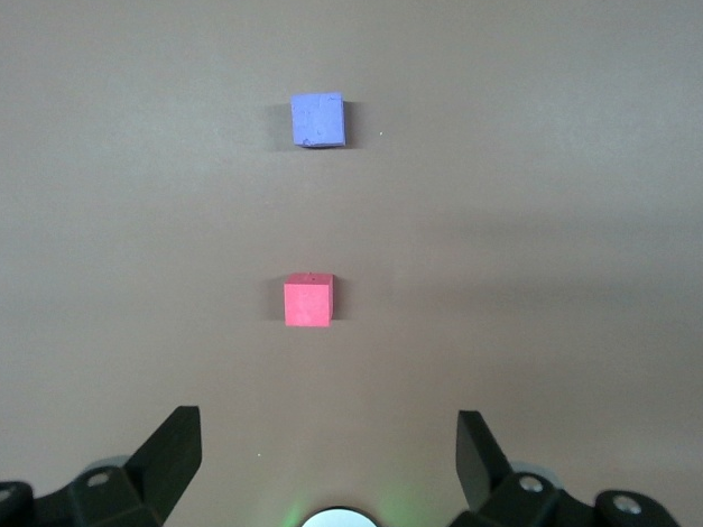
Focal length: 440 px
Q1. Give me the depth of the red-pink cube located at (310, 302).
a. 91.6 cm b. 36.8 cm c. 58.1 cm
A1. c. 58.1 cm

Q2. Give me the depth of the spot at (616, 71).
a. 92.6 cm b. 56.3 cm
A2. b. 56.3 cm

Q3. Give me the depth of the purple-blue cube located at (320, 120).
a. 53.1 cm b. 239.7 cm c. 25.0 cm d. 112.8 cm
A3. a. 53.1 cm

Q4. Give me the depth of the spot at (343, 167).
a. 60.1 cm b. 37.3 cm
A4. a. 60.1 cm

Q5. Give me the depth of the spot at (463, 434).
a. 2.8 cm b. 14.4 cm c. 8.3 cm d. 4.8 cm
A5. b. 14.4 cm

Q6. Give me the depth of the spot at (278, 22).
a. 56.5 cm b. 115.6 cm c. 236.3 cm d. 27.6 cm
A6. a. 56.5 cm

